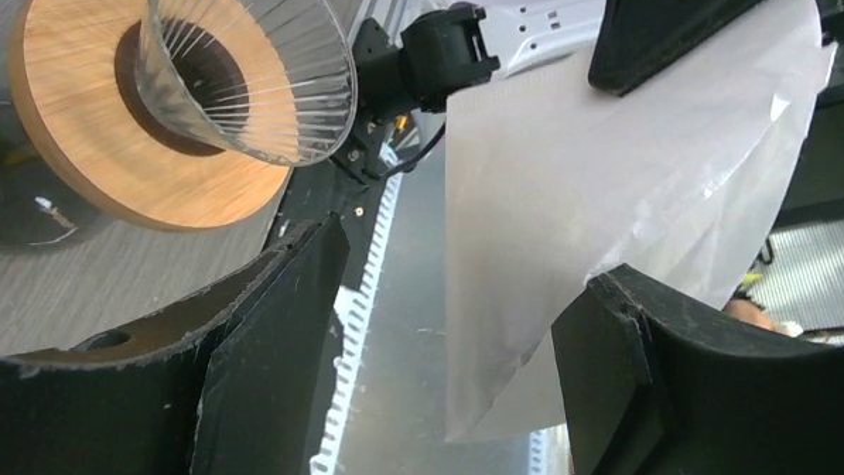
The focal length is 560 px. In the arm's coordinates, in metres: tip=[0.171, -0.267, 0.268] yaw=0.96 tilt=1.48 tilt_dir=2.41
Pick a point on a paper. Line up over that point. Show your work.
Paper: at (576, 181)
Spot straight below the gripper: (441, 231)
Gap right in the image ≈ 0.002 m
Gap up in the image ≈ 0.005 m
Image right, in the arm's axes = (cos(yaw), sin(yaw)) = (cos(0.96), sin(0.96)) = (0.574, 0.819)
Image up, in the arm's axes = (-sin(yaw), cos(yaw)) = (-0.819, 0.574)
Move = gap right × image right + gap up × image up = 0.002 × (0.574, 0.819) + 0.005 × (-0.819, 0.574) = (-0.003, 0.005) m
New position = tip + move = (0.171, -0.267) + (-0.003, 0.005) = (0.168, -0.262) m
Distance to move = √((-0.003)² + 0.005²) = 0.006 m
Lined up already (within 0.02 m)? 0.006 < 0.02, so yes
